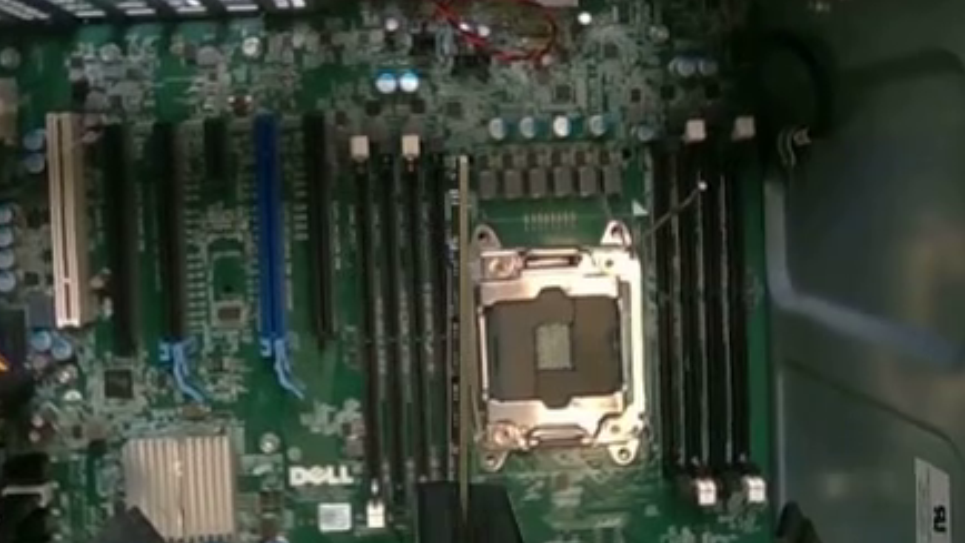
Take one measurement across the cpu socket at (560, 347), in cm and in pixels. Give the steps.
Physical size ≈ 8.3 cm
Edge pixels: (557, 248), (563, 446)
Size in pixels = √((563 - 557)² + (446 - 248)²) = 198 px
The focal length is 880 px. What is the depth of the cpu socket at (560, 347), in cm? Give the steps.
Distance from the camera = focal length · physical size / size in pixels = 880 · 8.3 / 198 = 36.9 cm
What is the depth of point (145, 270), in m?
0.364
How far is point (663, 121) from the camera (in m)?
0.368
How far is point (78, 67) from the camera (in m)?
0.363
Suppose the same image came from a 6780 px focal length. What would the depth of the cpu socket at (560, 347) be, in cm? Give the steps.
Distance from the camera = focal length · physical size / size in pixels = 6780 · 8.3 / 198 = 284.2 cm
